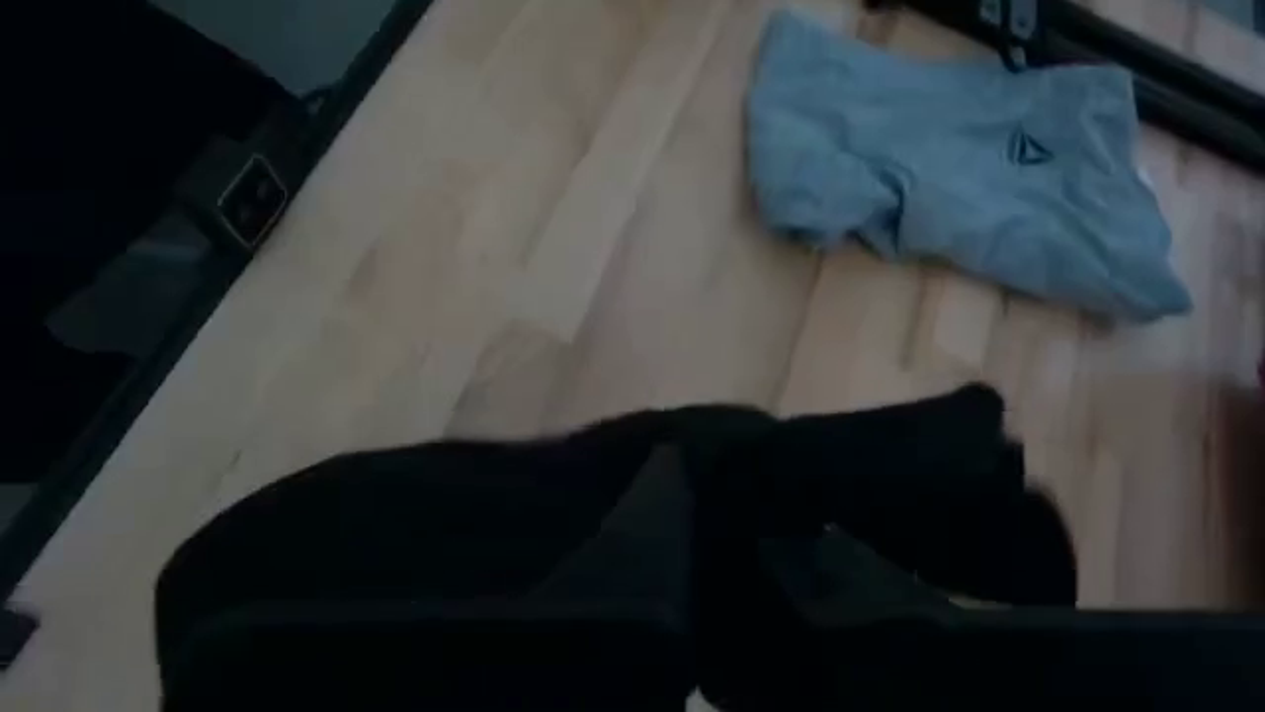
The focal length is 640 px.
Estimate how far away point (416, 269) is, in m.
0.40
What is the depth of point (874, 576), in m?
0.06
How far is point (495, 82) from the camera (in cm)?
44.8
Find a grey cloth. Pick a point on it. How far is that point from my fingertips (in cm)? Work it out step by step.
Where the fingertips would meet: pixel (697, 468), depth: about 10.9 cm
Grey cloth: pixel (945, 159), depth: about 45.1 cm
Forward = object depth - fingertip depth = 45.1 - 10.9 = 34.2 cm
Right of the fingertips: about 20.9 cm
Down from the fingertips: about -16.0 cm
Total distance = sqrt(forward^2 + right^2 + down^2) = sqrt(34.2^2 + 20.9^2 + (-16.0)^2) = 43.2 cm
